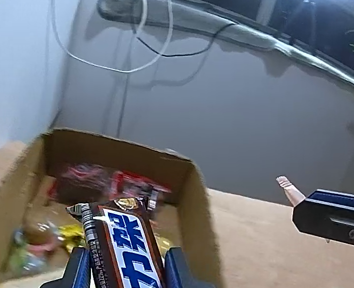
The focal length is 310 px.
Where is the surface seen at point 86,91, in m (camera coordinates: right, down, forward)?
(-0.220, -0.133, 0.734)

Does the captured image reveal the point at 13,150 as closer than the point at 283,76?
Yes

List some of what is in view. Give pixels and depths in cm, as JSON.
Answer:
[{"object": "brown chocolate bar", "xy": [130, 280], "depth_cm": 10.2}]

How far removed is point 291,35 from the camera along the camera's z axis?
0.77 m

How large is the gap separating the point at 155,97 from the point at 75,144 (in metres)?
0.47

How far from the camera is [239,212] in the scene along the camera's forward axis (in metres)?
0.38

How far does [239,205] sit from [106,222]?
1.001ft

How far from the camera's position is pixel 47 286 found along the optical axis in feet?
0.28

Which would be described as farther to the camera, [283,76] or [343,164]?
[343,164]

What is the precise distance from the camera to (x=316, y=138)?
0.85 meters

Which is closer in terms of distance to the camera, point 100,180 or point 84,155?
point 100,180

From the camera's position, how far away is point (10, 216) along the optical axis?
22.0cm

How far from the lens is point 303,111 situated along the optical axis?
0.81 metres

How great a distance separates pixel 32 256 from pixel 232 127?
66.3 cm

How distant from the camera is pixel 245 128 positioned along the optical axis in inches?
32.07

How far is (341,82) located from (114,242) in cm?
84.8

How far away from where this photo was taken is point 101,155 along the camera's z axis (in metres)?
0.32

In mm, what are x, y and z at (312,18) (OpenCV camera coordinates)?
(386, -352, 751)
